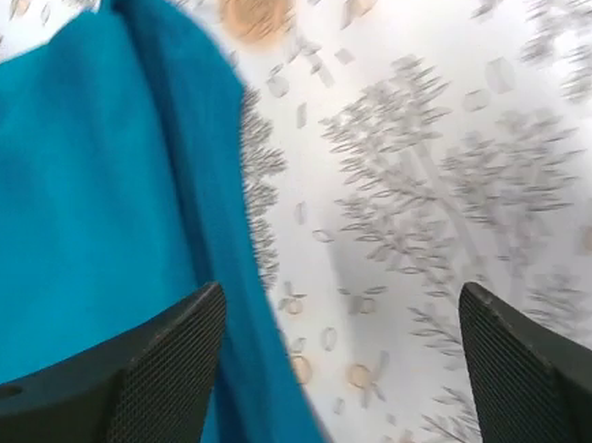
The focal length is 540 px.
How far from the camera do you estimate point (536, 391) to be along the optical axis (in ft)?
0.29

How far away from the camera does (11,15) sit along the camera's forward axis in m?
0.25

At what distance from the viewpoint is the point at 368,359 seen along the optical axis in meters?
0.20

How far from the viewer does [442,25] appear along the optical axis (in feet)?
0.60

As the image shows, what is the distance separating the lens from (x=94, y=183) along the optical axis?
0.661 feet

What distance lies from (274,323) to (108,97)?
0.10 metres

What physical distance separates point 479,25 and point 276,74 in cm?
7.6

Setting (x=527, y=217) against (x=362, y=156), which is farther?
(x=362, y=156)

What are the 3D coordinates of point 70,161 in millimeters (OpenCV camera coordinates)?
(-83, -22, 205)

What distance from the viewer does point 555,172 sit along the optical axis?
17.1cm

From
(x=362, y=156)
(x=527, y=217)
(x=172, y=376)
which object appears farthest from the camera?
(x=362, y=156)

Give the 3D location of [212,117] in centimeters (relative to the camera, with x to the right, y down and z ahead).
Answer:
(-3.1, -3.9, 20.7)

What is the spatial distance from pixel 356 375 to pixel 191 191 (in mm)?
92

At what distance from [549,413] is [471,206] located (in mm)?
107

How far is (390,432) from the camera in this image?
7.58 inches

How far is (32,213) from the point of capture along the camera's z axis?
0.694 feet

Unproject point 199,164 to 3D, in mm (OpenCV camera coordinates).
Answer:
(-36, -22, 207)

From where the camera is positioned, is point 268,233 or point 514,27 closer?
point 514,27

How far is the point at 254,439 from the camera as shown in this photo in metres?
0.20

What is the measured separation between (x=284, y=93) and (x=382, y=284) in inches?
3.19

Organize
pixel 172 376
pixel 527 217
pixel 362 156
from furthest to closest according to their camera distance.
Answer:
pixel 362 156 → pixel 527 217 → pixel 172 376

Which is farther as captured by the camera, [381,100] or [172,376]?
[381,100]
